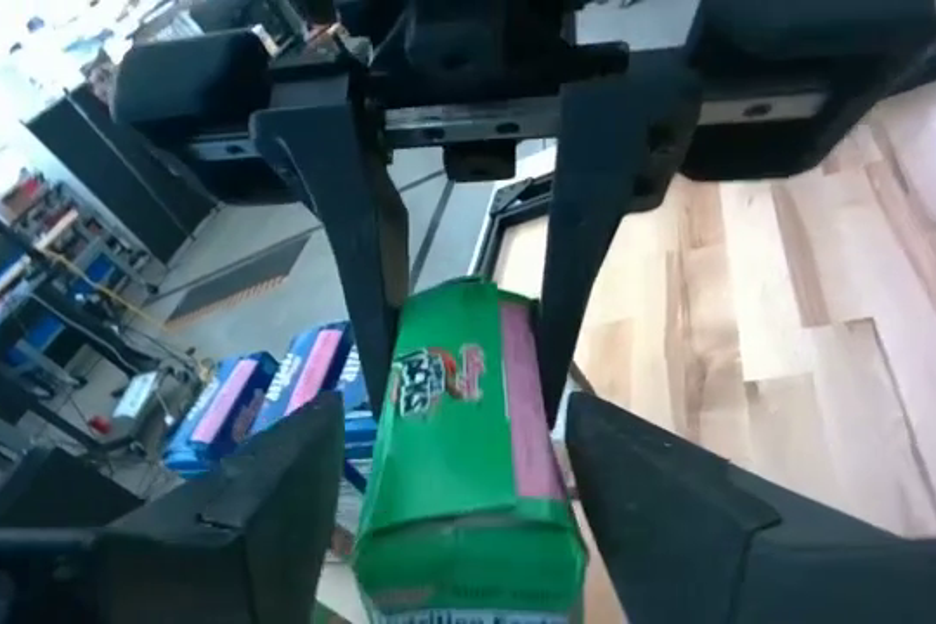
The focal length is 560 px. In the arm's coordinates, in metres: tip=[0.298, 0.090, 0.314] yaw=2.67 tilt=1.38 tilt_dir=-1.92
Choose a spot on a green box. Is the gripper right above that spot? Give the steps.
Green box: at (472, 555)
Going straight down, the gripper lands at: (457, 415)
Error right in the picture ≈ 0.000 m
Error up in the picture ≈ -0.030 m
Picture right, in the arm's axes = (cos(yaw), sin(yaw)) = (cos(2.67), sin(2.67)) = (-0.891, 0.454)
Picture up, in the arm's axes = (-sin(yaw), cos(yaw)) = (-0.454, -0.891)
Move = error right · picture right + error up · picture up = 0.000 · (-0.891, 0.454) + (-0.030) · (-0.454, -0.891) = (0.014, 0.027) m
Goal = tip + move = (0.298, 0.090) + (0.014, 0.027) = (0.312, 0.117) m
Length of the move = √(0.014² + 0.027²) = 0.030 m
Lined up (within 0.02 m)? 0.030 ≥ 0.02, so no
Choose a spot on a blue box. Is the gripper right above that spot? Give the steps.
Blue box: at (229, 416)
Going straight down, the gripper lands at: (457, 415)
Error right in the picture ≈ -0.155 m
Error up in the picture ≈ 0.137 m
Picture right, in the arm's axes = (cos(yaw), sin(yaw)) = (cos(2.67), sin(2.67)) = (-0.891, 0.454)
Picture up, in the arm's axes = (-sin(yaw), cos(yaw)) = (-0.454, -0.891)
Move = error right · picture right + error up · picture up = -0.155 · (-0.891, 0.454) + 0.137 · (-0.454, -0.891) = (0.076, -0.192) m
Goal = tip + move = (0.298, 0.090) + (0.076, -0.192) = (0.374, -0.102) m
Length of the move = √(0.076² + (-0.192)²) = 0.206 m
Lined up (within 0.02 m)? 0.206 ≥ 0.02, so no
